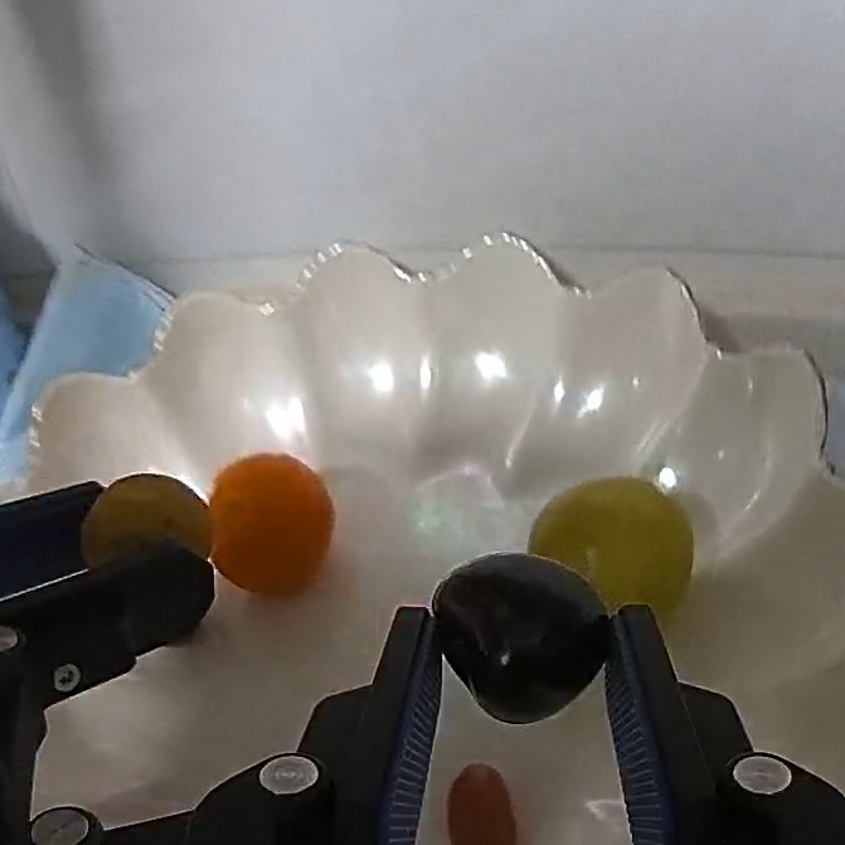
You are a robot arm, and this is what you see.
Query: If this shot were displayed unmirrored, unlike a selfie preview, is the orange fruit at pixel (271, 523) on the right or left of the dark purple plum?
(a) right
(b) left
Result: b
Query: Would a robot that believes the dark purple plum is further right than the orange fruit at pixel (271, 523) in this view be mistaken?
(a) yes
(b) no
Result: b
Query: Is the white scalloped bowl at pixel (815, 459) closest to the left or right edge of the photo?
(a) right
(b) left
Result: a
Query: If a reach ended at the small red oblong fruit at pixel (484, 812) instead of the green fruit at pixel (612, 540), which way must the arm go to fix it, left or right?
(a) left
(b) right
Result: b
